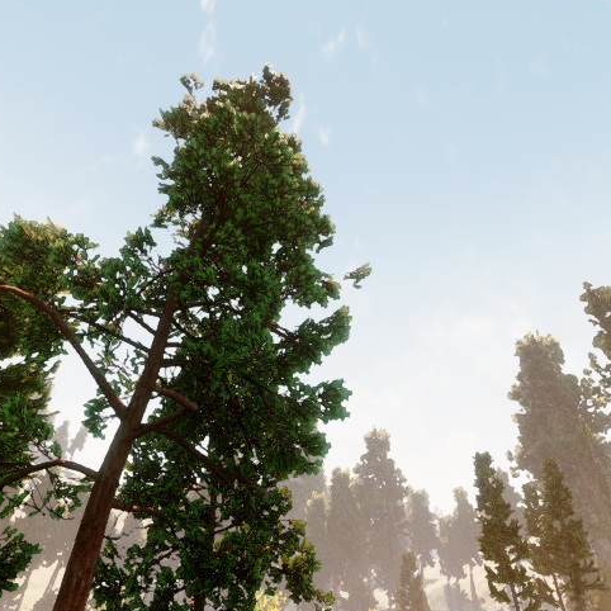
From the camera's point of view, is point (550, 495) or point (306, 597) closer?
point (306, 597)

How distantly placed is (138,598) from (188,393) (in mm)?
8288

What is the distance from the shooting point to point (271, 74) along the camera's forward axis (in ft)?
77.8

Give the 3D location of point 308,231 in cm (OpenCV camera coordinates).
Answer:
(11, -350, 1837)

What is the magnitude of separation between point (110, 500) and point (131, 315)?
6624 mm

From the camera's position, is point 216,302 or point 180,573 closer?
point 216,302

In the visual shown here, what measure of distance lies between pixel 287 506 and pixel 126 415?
1113cm

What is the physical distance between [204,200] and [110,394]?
810 cm

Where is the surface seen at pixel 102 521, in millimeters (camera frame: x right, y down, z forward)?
(-5946, 6207, 12389)

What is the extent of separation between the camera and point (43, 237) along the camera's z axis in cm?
1452

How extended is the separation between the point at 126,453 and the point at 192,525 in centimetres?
660

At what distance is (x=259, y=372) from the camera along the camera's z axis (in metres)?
17.4

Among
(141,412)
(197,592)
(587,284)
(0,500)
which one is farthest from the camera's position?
(587,284)

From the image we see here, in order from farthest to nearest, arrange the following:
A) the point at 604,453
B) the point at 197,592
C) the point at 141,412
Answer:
the point at 604,453 → the point at 197,592 → the point at 141,412

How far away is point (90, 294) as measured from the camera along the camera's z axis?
15.6 metres

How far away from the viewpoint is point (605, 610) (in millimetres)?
63799

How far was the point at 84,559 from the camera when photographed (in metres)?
11.7

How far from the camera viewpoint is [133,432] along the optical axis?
541 inches

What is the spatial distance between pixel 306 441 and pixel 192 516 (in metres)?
7.85

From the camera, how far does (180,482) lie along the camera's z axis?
21.0 meters

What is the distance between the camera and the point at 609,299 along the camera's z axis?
190 feet

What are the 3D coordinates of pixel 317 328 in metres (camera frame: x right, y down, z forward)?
(0.41, 0.76, 14.84)

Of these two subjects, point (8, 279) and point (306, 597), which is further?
point (306, 597)
